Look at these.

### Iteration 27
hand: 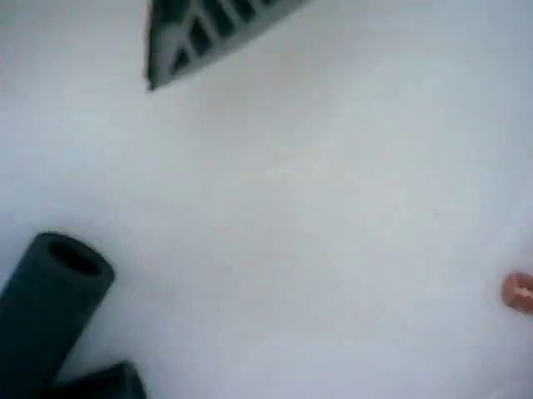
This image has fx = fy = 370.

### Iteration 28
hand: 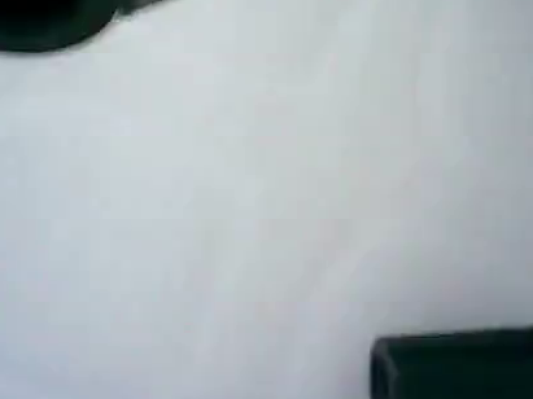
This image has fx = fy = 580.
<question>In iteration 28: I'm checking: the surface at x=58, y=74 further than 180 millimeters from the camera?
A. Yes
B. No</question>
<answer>A</answer>

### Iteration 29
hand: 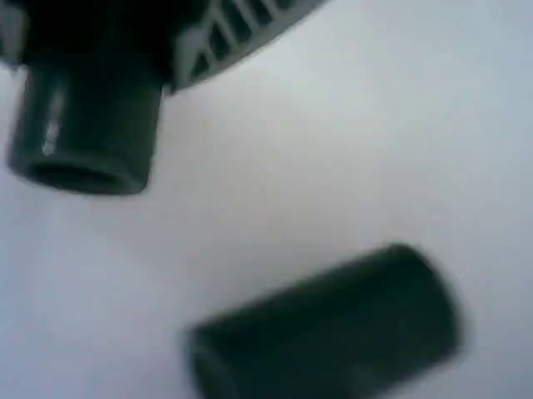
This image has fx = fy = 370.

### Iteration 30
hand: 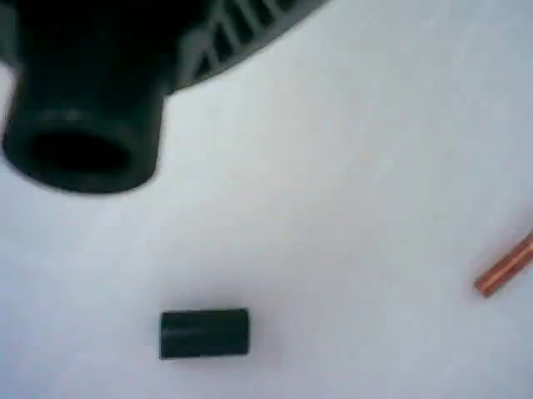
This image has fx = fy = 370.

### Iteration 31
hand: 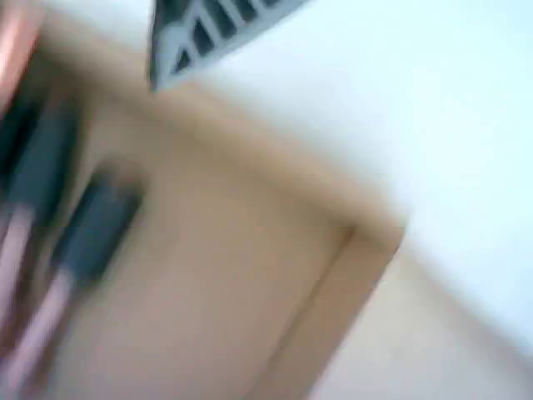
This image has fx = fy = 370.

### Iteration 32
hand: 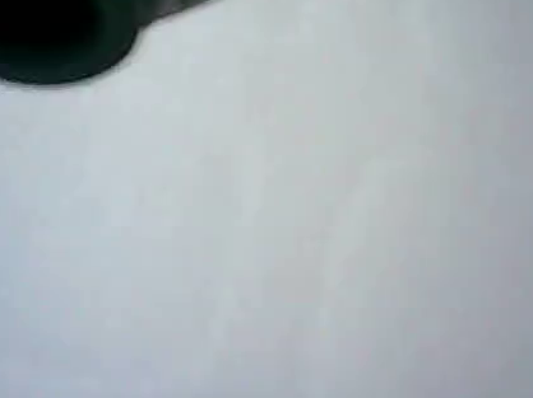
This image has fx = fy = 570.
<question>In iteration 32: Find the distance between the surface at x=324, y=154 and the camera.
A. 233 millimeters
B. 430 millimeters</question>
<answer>A</answer>
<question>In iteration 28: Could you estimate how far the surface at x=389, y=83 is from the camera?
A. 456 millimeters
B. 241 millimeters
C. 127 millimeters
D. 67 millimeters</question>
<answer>B</answer>
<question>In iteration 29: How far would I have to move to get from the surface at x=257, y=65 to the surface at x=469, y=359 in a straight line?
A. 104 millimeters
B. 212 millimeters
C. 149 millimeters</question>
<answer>C</answer>
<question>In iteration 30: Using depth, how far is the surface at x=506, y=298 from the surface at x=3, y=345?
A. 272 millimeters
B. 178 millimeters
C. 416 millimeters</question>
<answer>C</answer>
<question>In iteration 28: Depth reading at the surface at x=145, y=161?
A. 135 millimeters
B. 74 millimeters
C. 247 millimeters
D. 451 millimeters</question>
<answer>C</answer>
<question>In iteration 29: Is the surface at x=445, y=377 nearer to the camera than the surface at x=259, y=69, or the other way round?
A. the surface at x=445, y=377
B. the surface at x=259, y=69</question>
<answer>B</answer>
